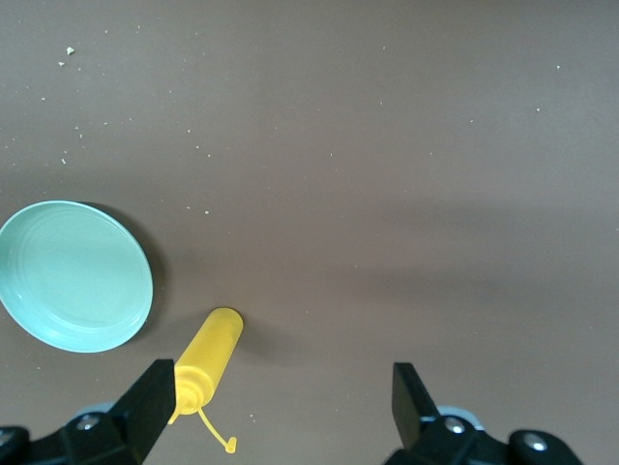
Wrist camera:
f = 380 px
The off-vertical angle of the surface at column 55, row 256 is 87 degrees.
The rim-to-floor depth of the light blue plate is 2 cm.
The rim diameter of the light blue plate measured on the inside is 19 cm.
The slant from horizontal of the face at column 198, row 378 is 74 degrees.
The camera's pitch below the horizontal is 75 degrees.
